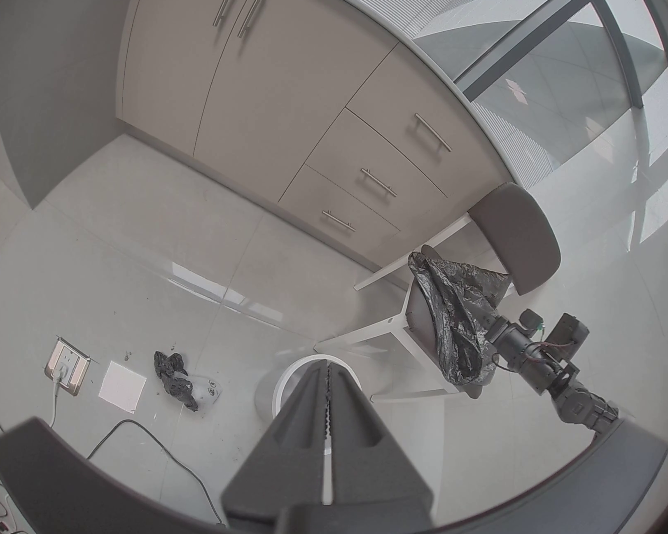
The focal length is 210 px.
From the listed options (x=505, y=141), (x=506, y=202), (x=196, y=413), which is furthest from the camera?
(x=505, y=141)

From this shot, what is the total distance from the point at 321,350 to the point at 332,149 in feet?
2.223

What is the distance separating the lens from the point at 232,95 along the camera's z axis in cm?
46.3

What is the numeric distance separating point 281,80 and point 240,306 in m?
0.685

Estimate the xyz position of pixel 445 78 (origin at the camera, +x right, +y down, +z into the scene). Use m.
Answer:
(0.283, -0.456, 0.374)

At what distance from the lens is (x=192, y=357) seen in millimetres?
506

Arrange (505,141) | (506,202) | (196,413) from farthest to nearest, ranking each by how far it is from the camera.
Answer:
1. (505,141)
2. (506,202)
3. (196,413)

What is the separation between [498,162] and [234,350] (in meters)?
1.003

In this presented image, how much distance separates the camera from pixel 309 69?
1.333 feet

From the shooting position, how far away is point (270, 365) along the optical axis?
636 mm

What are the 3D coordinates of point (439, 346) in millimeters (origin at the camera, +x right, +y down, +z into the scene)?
(235, 177, 435)

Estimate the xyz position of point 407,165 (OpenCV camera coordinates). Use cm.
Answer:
(23.0, -31.1, 59.9)

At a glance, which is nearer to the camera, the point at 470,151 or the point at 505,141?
the point at 470,151

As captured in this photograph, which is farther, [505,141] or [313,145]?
[505,141]

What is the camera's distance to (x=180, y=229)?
62.6 cm

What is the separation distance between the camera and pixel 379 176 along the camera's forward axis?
64.5cm

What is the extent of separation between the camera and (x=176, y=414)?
1.347 ft

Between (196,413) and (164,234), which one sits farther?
(164,234)

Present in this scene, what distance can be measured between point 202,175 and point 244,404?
87.7 centimetres

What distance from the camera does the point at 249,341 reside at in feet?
2.068

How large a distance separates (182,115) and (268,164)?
1.150ft

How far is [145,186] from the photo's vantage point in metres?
0.586

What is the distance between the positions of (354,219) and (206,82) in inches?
27.00
